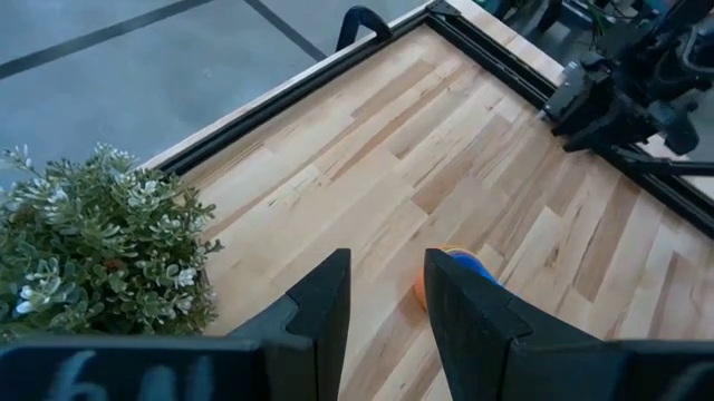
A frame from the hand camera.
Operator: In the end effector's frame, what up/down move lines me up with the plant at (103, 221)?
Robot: Down: 1.2 inches
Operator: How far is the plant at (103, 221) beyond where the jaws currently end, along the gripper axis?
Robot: 4.2 inches
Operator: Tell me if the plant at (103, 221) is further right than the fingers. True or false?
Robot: False
